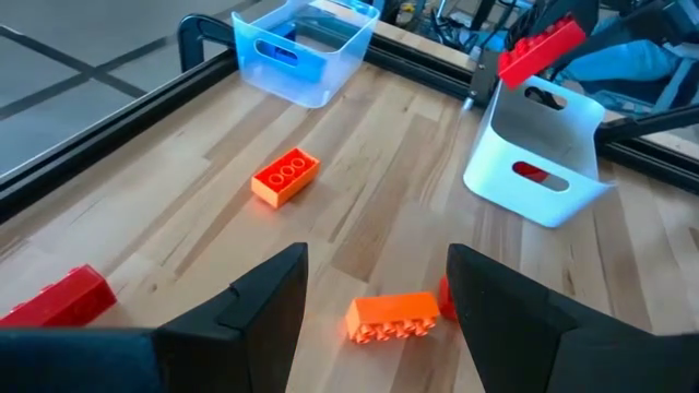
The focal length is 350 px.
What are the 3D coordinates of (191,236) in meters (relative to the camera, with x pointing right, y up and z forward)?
(-0.134, -0.030, 0.295)

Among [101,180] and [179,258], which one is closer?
[179,258]

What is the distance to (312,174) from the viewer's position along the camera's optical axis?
14.16 inches

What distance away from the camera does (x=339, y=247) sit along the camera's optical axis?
32.0 cm

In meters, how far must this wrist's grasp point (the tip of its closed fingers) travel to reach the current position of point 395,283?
0.208

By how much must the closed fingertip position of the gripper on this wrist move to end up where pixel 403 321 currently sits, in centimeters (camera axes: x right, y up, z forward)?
(2.7, -6.9, 14.6)

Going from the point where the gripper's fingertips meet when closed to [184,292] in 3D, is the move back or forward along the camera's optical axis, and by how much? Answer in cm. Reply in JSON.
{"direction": "forward", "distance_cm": 15.3}

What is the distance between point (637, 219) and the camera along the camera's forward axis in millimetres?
447

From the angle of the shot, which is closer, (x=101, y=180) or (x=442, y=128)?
(x=101, y=180)

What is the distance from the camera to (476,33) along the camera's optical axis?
2.118m

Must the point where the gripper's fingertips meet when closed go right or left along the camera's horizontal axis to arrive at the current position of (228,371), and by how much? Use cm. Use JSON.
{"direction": "left", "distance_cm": 2.9}

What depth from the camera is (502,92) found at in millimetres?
500

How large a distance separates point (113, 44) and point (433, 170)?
2.228 meters

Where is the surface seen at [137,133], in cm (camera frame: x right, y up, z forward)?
(-21.7, 6.7, 35.5)

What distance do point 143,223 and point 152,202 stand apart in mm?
23

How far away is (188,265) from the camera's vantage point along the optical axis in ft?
0.907

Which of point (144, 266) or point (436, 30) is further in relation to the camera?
point (436, 30)

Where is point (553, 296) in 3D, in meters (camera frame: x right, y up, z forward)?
(0.041, -0.020, 0.072)

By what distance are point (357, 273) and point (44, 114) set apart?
1803mm

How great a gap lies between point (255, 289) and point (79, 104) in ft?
6.434

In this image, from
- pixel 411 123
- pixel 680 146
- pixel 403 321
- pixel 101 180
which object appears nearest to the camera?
pixel 403 321

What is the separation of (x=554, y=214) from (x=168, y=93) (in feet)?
1.451

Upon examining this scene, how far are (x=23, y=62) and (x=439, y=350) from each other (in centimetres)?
228.7

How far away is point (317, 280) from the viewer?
294 mm

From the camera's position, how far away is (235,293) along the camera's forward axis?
0.236 feet

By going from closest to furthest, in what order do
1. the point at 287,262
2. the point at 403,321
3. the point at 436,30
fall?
1. the point at 287,262
2. the point at 403,321
3. the point at 436,30

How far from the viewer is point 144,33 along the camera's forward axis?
6.773ft
